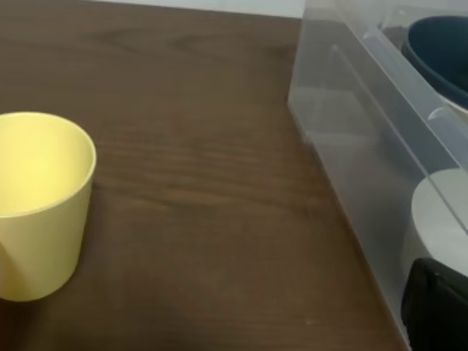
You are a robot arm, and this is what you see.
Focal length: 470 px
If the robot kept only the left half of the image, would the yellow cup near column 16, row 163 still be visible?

yes

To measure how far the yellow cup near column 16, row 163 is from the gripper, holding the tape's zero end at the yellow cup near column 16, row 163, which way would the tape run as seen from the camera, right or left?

right

